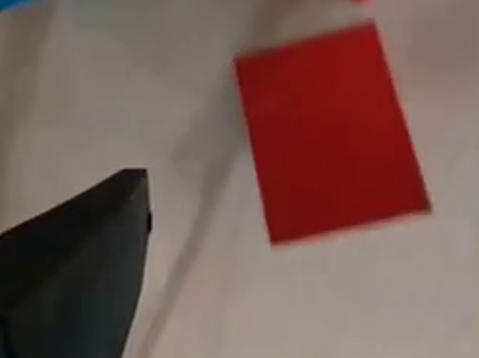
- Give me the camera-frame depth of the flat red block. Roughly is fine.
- It's about 121 mm away.
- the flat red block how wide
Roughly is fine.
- That'd be about 30 mm.
